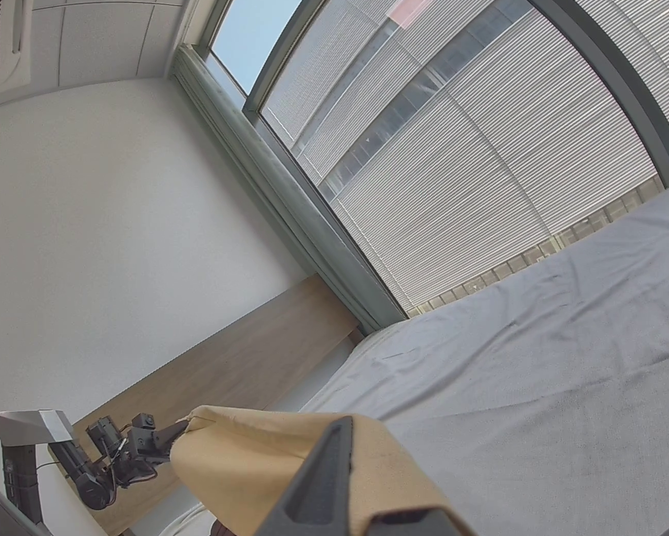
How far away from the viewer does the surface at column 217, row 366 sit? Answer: 102 cm
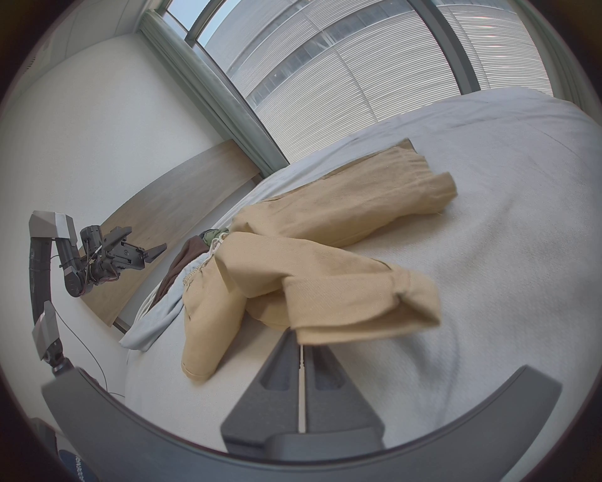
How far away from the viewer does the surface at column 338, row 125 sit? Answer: 95 cm
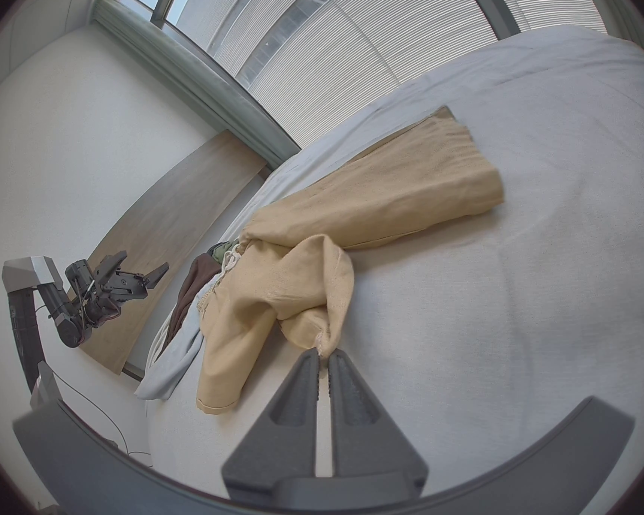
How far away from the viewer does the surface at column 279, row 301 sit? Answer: 13 cm
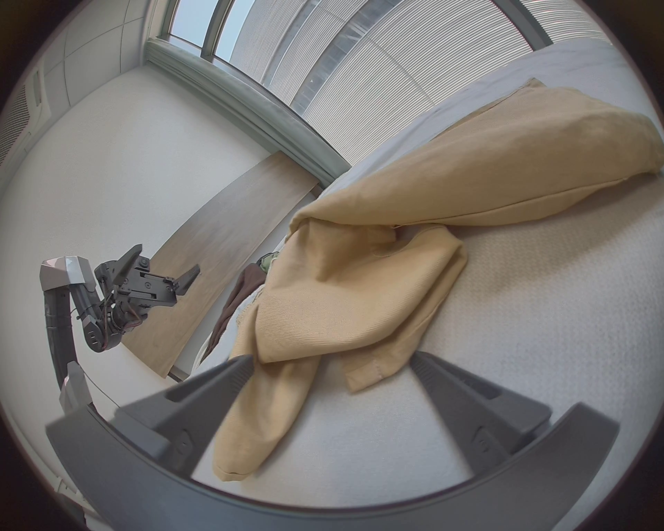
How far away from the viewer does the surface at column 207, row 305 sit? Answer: 74 cm
